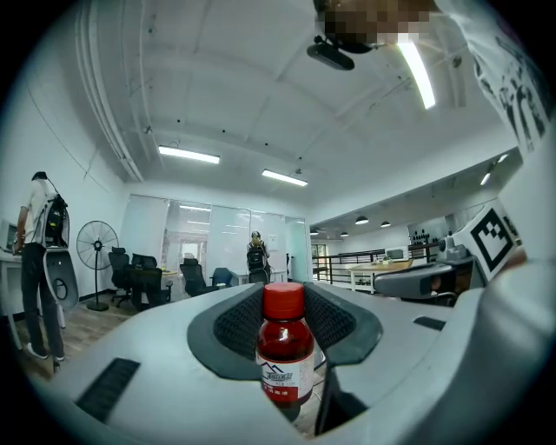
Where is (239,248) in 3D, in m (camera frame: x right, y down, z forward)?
(-1.064, 0.719, 3.281)

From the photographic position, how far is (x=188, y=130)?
2159 mm

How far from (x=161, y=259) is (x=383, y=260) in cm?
457.1

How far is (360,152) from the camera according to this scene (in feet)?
9.918

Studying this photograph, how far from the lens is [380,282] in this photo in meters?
0.139

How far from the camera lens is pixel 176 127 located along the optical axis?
6.642 ft

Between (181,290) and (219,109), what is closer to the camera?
(219,109)

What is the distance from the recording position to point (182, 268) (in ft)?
7.307

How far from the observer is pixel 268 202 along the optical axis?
4.062m

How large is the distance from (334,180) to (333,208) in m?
0.880

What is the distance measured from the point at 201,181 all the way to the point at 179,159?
0.936 meters

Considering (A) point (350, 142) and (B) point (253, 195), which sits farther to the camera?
(B) point (253, 195)

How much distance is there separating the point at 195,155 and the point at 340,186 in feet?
12.294

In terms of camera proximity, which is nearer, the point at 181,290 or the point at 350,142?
the point at 181,290

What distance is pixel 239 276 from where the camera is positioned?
7.371 ft

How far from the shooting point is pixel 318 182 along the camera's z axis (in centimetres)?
441.1

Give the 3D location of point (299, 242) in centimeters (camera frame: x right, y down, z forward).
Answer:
(69.4, 81.9, 470.4)
